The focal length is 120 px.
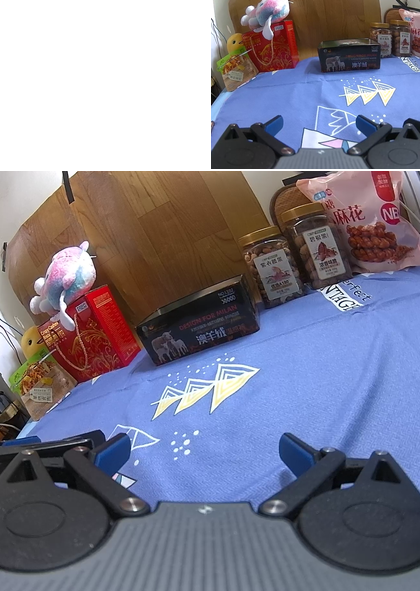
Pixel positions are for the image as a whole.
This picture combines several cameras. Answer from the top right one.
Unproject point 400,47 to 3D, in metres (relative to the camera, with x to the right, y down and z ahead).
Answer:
(0.364, -0.164, 0.379)

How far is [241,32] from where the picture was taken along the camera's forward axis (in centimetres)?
48.5

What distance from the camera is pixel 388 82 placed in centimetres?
26.6

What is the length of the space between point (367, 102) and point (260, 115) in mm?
247

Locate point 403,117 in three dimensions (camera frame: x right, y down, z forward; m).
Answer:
(0.170, 0.063, 0.171)

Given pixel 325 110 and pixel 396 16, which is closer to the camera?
pixel 325 110

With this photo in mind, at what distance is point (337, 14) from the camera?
17.22 inches

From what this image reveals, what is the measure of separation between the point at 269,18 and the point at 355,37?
1.252 ft

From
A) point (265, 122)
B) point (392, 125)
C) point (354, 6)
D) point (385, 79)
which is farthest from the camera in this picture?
point (354, 6)

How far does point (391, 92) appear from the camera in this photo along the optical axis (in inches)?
9.19

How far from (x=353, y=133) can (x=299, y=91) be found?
7.04 inches

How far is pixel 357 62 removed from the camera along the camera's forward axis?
0.345 metres

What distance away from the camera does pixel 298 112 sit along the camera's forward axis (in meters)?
0.240

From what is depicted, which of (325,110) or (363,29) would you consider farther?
(363,29)

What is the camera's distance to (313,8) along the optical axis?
430 millimetres

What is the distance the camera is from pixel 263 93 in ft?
1.067

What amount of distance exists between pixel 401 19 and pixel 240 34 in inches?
29.56

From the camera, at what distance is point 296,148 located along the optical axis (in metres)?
0.169

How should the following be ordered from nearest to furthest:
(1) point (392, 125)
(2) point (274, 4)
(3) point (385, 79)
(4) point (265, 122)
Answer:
(1) point (392, 125)
(4) point (265, 122)
(3) point (385, 79)
(2) point (274, 4)

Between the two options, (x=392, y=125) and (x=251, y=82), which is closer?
(x=392, y=125)

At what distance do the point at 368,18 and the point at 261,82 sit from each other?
1.741ft

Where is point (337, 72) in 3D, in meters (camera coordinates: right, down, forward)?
(0.065, -0.036, 0.347)

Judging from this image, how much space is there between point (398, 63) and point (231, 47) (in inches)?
26.98
